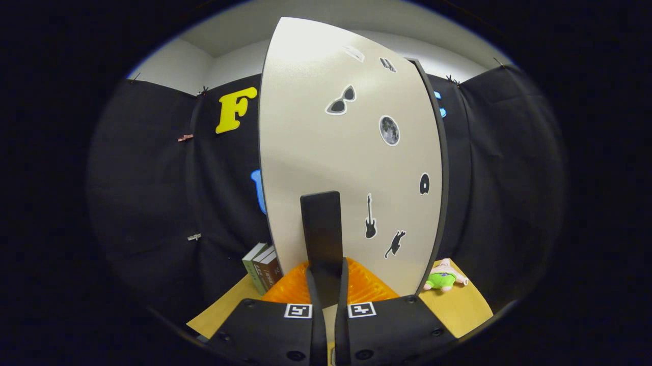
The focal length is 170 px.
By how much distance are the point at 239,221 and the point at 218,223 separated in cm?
13.1

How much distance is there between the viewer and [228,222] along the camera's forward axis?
68.1cm

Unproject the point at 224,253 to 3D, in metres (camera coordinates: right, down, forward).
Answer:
(-0.557, 0.389, 0.690)

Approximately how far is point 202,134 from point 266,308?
91.7 centimetres

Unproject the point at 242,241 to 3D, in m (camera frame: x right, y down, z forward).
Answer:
(-0.430, 0.290, 0.702)

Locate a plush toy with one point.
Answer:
(443, 277)

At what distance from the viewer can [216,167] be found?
64.5cm

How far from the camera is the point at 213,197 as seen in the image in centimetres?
66.3

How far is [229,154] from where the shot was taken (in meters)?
0.650

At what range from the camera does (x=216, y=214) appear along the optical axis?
26.67 inches

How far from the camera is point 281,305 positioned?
65 millimetres

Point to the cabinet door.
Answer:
(351, 168)

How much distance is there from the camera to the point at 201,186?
65.5 cm

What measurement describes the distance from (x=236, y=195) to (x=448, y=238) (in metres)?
1.061

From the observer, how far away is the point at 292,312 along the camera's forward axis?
6.0 centimetres
